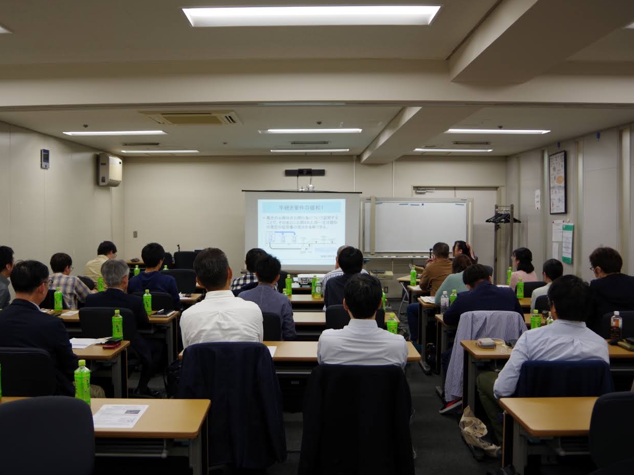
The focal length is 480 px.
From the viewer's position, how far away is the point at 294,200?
856 cm

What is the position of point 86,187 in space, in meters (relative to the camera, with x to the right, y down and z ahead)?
(-4.11, -0.89, 8.37)

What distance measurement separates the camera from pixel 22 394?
244 centimetres

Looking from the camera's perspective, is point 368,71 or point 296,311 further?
point 296,311

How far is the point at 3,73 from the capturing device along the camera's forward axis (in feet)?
13.5

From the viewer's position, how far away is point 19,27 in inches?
127

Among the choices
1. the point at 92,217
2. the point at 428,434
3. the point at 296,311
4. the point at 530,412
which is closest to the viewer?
the point at 530,412

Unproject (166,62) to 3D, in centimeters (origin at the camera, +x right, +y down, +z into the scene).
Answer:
(-129, -151, 406)

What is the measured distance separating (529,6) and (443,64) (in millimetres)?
1569

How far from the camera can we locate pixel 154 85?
13.3ft

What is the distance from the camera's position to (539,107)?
430cm

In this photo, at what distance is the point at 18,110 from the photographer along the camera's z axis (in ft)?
13.9

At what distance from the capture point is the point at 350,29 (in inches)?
132

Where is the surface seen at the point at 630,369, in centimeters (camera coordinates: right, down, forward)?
(202, 86, 317)

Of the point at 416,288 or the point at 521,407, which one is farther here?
the point at 416,288

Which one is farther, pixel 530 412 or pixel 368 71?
pixel 368 71

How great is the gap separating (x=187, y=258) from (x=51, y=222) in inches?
87.9

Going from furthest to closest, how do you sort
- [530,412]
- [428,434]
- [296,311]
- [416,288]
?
[416,288] > [296,311] > [428,434] > [530,412]

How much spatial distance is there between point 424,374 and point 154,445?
3.46 m

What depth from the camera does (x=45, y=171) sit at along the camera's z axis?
7124 mm

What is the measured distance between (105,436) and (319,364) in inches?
37.5

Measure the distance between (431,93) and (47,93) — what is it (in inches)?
131

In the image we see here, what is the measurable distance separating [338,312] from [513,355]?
1.45 metres
